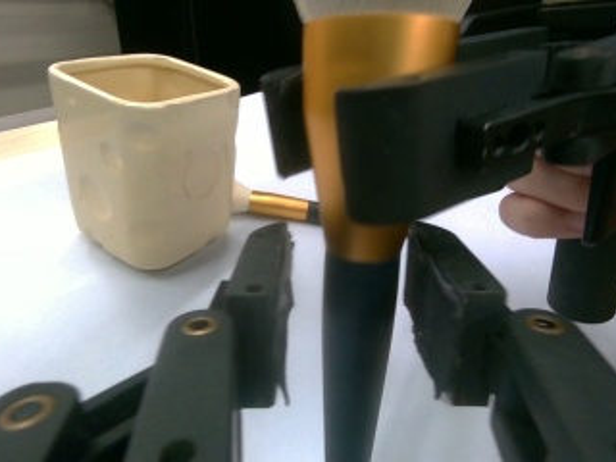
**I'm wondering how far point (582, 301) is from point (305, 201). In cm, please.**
21.4cm.

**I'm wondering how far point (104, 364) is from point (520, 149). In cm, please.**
20.7cm.

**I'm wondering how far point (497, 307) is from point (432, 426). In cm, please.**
14.3cm.

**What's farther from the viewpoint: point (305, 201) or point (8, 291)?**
Point (305, 201).

